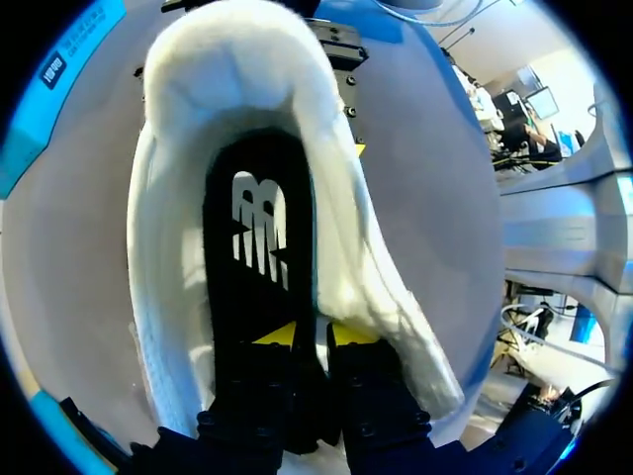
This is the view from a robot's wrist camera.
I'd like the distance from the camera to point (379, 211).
16.2 cm.
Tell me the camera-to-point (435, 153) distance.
Close to 18.3 cm.
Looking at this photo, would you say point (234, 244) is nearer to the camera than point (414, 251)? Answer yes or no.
yes
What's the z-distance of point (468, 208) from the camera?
Approximately 19.5 cm.
